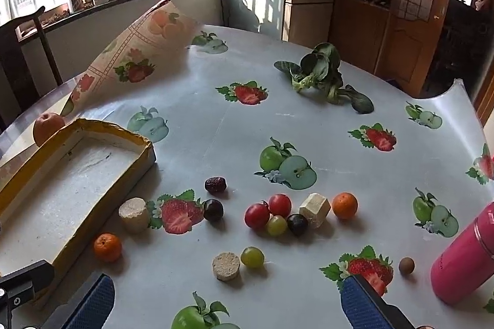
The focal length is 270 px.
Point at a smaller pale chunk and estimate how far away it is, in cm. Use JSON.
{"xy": [316, 206], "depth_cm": 32.7}
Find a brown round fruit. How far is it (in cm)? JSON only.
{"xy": [50, 122], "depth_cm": 42.4}
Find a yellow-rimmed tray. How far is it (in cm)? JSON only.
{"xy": [62, 194], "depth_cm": 38.3}
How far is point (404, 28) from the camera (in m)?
1.569
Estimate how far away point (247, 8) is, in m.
1.481
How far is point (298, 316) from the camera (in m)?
0.264
